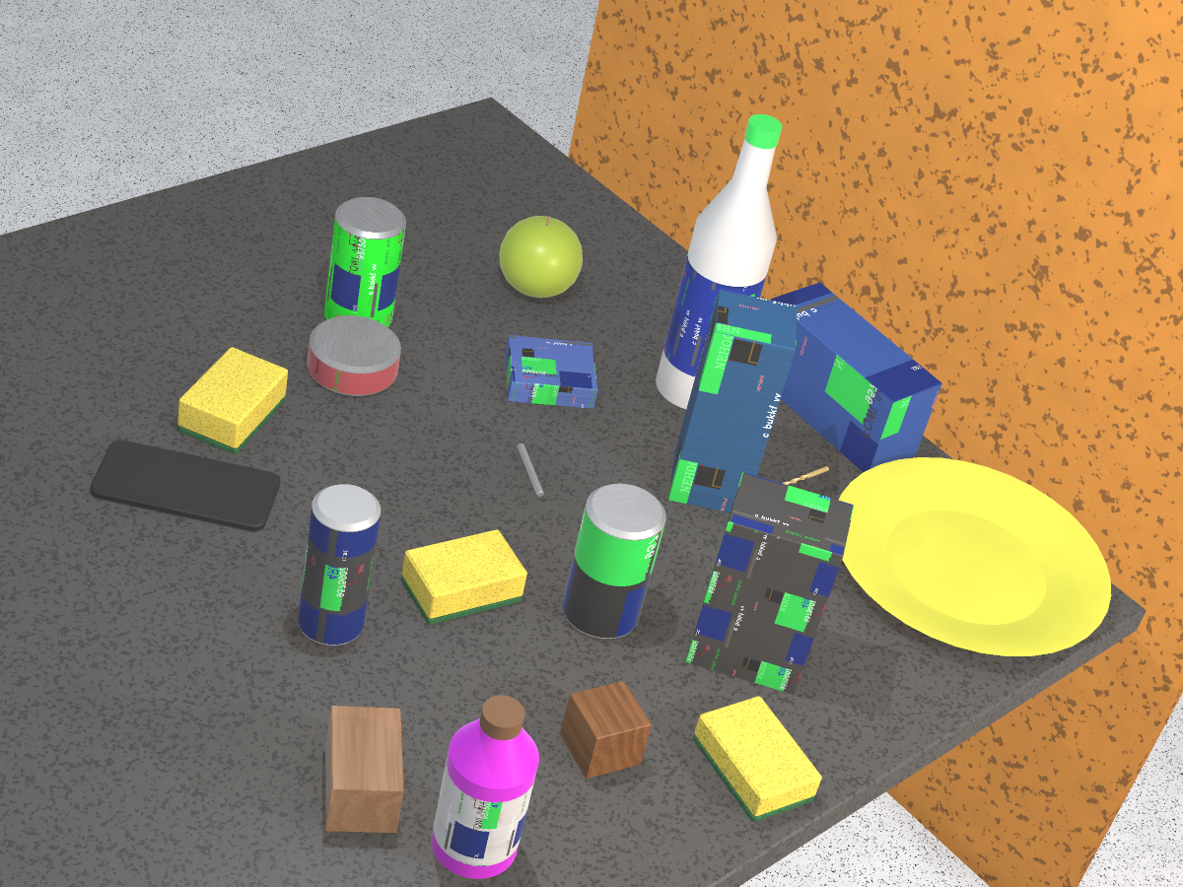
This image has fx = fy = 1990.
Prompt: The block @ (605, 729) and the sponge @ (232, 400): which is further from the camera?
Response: the sponge

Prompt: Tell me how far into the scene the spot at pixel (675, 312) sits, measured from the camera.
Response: around 1.88 m

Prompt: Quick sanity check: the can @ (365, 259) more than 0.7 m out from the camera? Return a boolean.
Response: true

